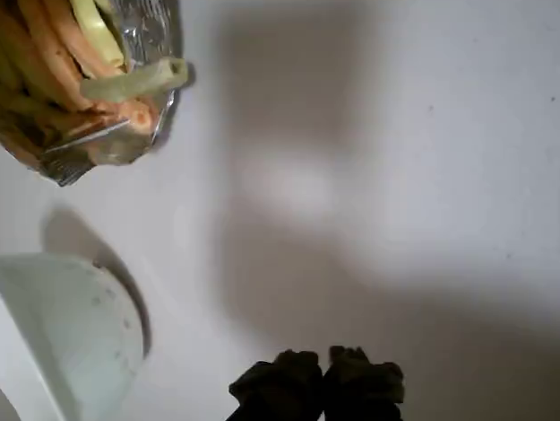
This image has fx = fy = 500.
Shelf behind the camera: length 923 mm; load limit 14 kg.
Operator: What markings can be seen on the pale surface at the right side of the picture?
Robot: There are a few tiny dark specks scattered on it.
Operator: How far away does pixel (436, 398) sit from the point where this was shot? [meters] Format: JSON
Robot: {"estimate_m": 0.145}
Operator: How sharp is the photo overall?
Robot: Somewhat blurry and grainy
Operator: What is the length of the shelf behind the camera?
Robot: The shelf behind the camera is 923 mm long.
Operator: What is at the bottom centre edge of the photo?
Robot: Dark gripper fingertips
